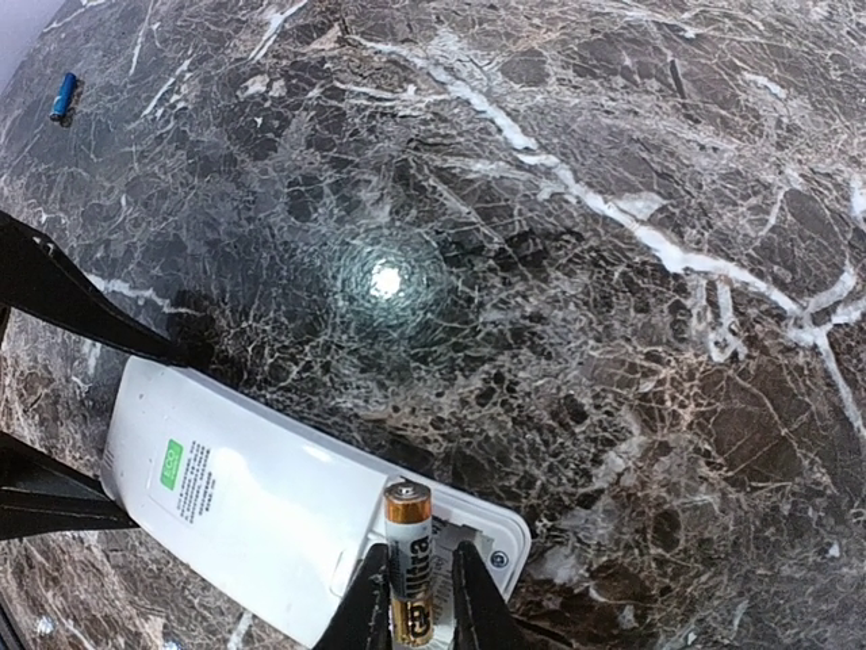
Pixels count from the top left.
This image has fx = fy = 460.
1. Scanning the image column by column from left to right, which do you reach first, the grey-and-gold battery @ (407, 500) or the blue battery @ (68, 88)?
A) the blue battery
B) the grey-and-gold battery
A
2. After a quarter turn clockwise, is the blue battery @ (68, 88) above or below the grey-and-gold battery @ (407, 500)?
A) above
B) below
A
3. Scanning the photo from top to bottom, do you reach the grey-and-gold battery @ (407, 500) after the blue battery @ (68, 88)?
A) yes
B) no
A
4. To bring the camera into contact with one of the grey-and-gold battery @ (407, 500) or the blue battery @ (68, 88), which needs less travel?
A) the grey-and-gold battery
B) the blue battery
A
